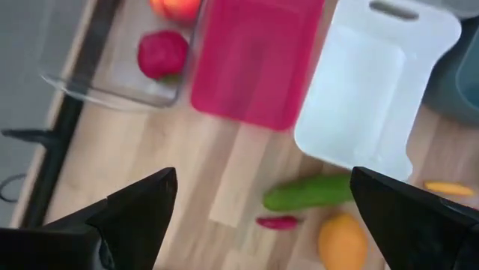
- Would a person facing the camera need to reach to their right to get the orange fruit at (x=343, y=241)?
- No.
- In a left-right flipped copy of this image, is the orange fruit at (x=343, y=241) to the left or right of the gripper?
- Left.
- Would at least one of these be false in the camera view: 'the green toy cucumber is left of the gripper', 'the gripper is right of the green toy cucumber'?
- Yes.
